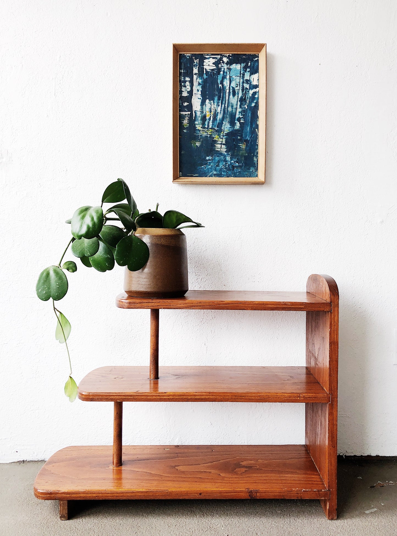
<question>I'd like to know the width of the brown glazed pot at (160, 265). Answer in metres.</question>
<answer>0.136 m.</answer>
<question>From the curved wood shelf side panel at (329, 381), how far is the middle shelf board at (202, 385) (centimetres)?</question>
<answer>28.1 cm.</answer>
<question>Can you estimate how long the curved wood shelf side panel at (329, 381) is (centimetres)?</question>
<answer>54.5 cm.</answer>
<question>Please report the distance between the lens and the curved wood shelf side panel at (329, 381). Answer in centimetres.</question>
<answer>107.8 cm.</answer>
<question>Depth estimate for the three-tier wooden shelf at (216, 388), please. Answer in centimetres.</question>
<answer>110.3 cm.</answer>
